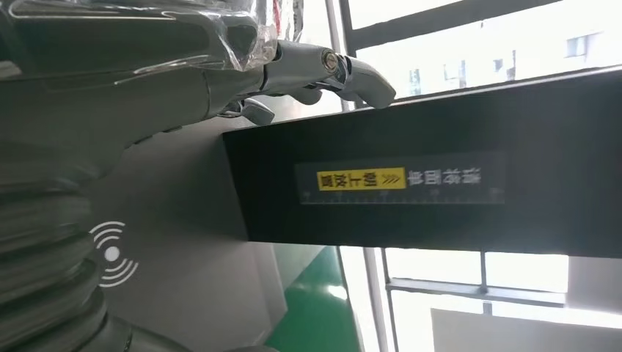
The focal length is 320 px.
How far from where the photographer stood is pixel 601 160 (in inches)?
9.41

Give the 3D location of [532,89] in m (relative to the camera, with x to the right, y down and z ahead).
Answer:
(0.171, -0.070, 0.244)

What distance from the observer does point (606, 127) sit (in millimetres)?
232

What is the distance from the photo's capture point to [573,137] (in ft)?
0.793

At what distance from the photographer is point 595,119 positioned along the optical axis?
0.766 ft

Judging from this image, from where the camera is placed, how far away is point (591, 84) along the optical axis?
0.751 feet

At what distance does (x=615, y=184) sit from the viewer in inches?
9.45

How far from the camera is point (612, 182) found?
0.240m

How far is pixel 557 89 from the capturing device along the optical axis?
237mm

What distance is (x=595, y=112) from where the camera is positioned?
0.762 feet
